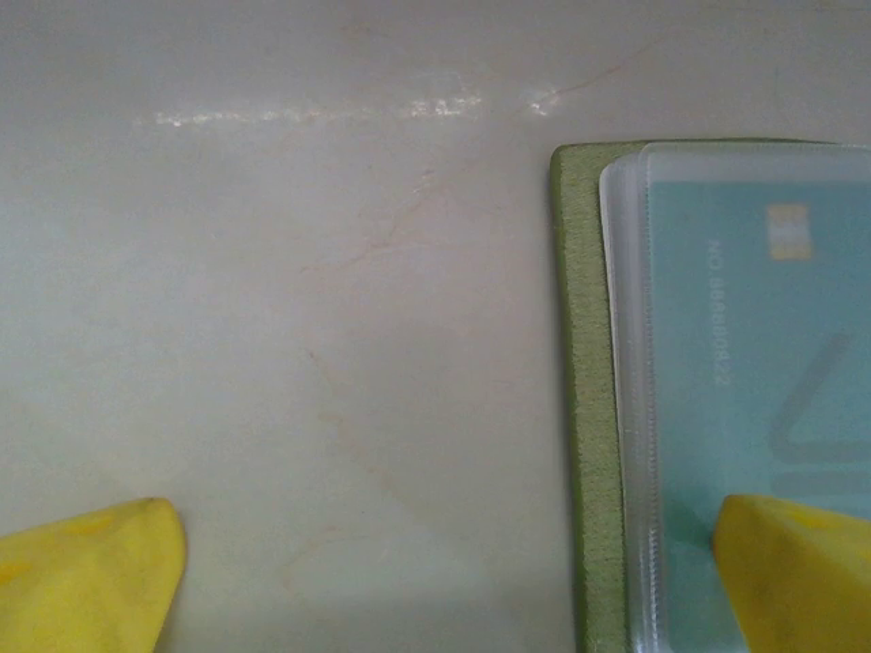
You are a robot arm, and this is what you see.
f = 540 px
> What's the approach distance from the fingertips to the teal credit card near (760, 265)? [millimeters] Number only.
28
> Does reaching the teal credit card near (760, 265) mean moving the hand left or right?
right
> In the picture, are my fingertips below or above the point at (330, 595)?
above
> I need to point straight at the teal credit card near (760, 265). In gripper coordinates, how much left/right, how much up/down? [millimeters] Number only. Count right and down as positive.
(60, -38)
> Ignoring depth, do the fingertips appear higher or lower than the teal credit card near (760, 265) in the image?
lower
